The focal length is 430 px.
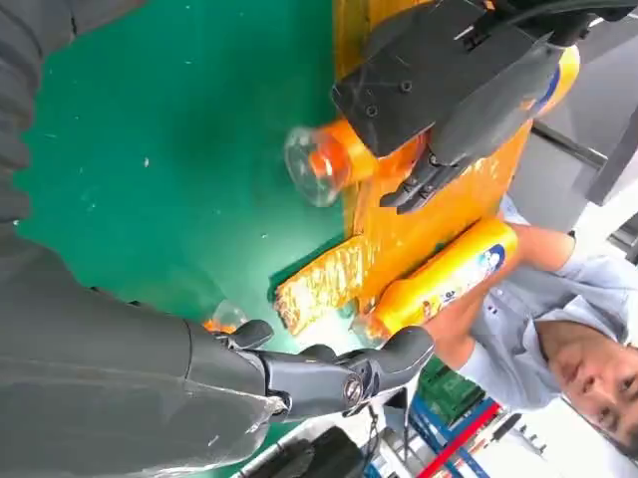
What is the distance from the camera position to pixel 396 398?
3.590 ft

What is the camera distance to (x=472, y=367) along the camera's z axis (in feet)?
2.88

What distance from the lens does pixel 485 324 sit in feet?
2.77

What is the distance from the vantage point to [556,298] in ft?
2.57

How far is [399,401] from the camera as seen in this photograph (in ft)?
3.59

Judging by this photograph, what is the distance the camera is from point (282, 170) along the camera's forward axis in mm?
370

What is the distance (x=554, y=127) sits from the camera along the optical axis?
1.12 meters

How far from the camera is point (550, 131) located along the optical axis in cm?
111.5
